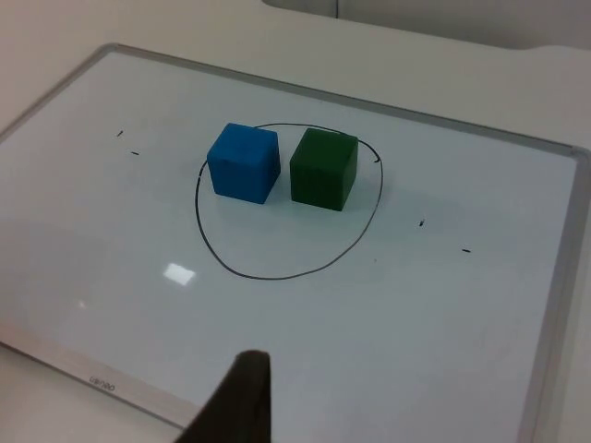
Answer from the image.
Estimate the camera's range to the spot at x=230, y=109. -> Maybe 62.2 cm.
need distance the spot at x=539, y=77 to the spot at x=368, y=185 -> Best guess: 26.6 cm.
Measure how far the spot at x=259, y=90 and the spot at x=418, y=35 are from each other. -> About 22.4 cm, straight-line.
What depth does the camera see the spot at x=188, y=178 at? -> Maybe 55.0 cm.
